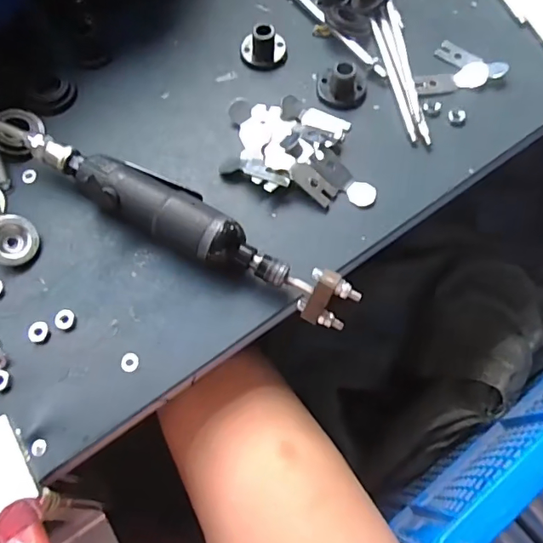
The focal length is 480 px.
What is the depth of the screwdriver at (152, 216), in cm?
37.3
